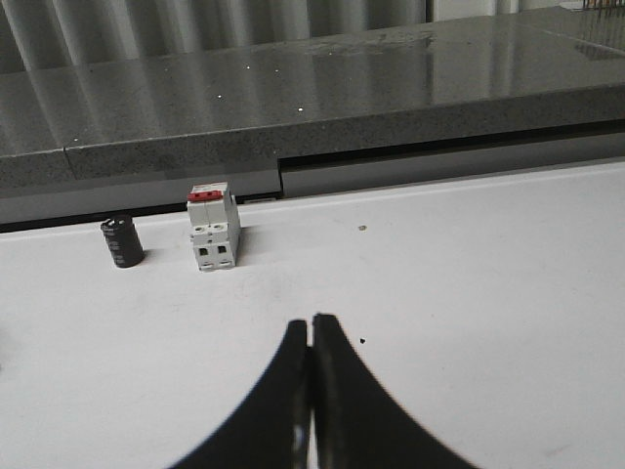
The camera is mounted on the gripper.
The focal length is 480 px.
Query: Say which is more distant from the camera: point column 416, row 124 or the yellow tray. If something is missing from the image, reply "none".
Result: none
Query: Find the white block. Give the pixel, then the depth in mm. If something is missing from the image, reply "none".
Result: column 216, row 228, 453 millimetres
